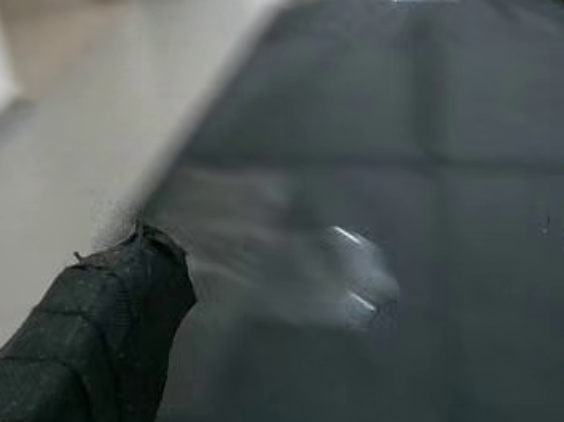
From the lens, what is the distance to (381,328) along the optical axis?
9.59 inches

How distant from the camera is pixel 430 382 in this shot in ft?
0.72

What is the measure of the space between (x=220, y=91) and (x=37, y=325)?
0.38m

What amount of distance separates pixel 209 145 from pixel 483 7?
13.15 inches

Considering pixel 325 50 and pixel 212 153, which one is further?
pixel 325 50

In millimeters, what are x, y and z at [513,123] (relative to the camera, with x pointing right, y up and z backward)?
(140, 53, -373)

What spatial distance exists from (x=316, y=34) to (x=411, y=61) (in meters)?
0.10

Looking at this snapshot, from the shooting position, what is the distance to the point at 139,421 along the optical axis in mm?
85

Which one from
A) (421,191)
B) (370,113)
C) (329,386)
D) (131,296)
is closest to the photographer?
(131,296)

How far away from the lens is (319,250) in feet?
0.94

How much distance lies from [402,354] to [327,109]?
0.699ft

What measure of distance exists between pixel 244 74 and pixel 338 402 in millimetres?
303

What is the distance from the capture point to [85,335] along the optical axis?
0.244ft

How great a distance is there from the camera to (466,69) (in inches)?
17.66

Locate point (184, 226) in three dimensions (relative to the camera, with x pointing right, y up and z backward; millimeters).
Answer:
(-45, -7, -309)

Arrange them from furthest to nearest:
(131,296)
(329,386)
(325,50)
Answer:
(325,50) > (329,386) > (131,296)

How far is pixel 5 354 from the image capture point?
0.07m

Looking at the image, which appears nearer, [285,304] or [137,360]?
[137,360]

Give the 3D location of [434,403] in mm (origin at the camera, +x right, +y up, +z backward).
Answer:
(51, -64, -212)

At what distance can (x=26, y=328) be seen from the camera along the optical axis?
76 millimetres

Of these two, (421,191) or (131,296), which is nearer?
(131,296)

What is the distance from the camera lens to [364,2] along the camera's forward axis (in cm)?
60.6

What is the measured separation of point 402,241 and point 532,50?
10.65 inches
